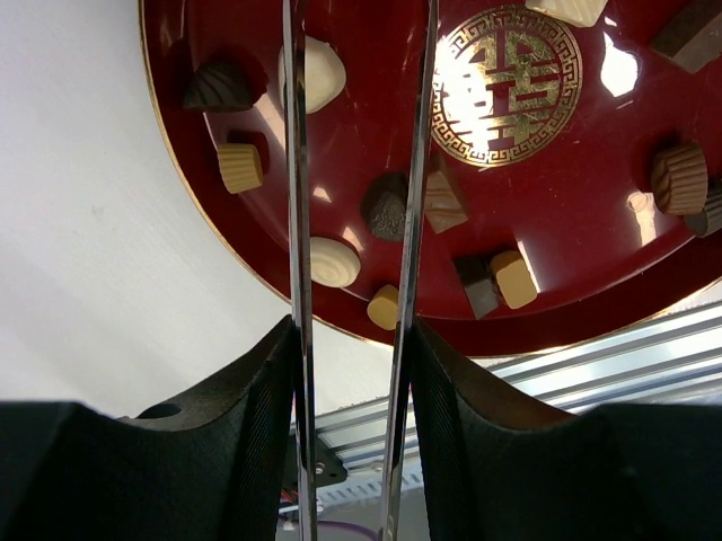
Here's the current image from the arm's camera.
If one sentence says the round gold medallion is not left of centre and another says the round gold medallion is not right of centre, which sentence is wrong, the first or the second? the second
In a horizontally flipped print of this photo, which half, right or left, should you tell a friend to check for the part of the red plate at pixel <555, 186>? left
